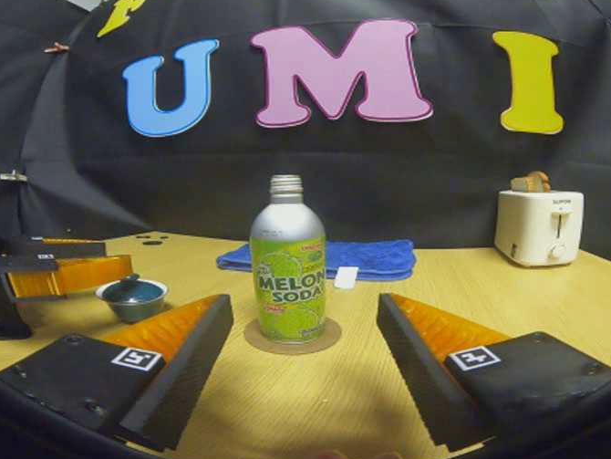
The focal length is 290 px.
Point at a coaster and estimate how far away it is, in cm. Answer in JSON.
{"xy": [281, 348], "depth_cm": 23.0}
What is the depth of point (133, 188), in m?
0.668
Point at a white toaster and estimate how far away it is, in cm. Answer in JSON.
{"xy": [541, 215], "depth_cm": 33.2}
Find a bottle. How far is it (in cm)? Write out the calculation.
Position in the image: (289, 266)
Edge pixels: (252, 260), (325, 258)
Apparent size = √((325 − 252)² + (260 − 258)²) = 73 px
Physical size ≈ 5.7 cm
Distance = focal length × physical size ÷ apparent size = 290 × 5.7 ÷ 73 = 22.6 cm
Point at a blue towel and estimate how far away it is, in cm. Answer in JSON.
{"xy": [387, 259], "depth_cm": 43.0}
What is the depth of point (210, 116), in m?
0.602
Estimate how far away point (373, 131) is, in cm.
53.2
